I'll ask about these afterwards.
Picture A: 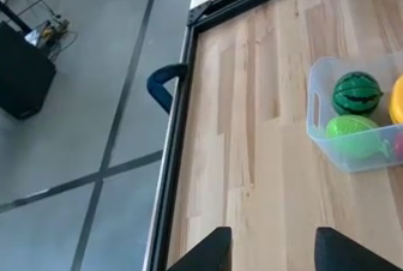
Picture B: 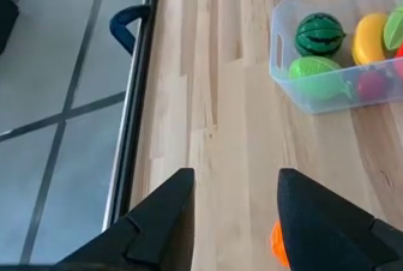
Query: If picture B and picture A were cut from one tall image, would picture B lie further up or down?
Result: Down
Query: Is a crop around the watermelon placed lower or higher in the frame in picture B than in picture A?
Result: Higher
